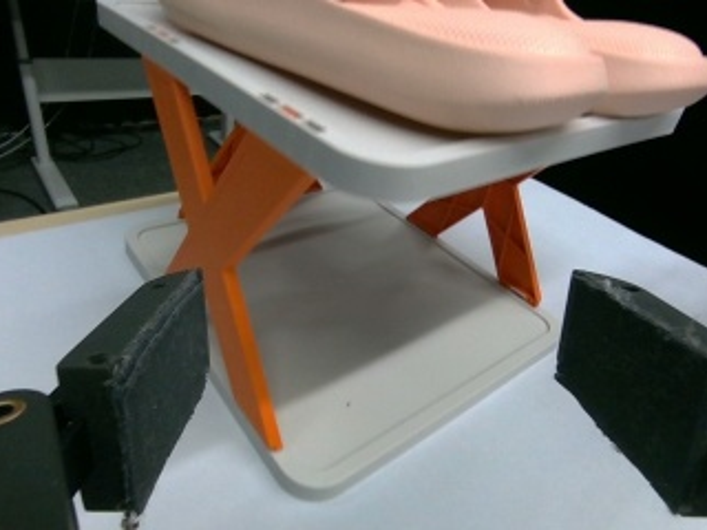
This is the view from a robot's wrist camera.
please estimate depth for point (434, 270)
I need it in centimeters.
39.4 cm

Point (456, 319) is less than 70 cm from camera, true? Write 1 for yes and 0 for no.
1

Need depth of point (184, 93) from the camera. I need it in centimeters.
21.4 cm

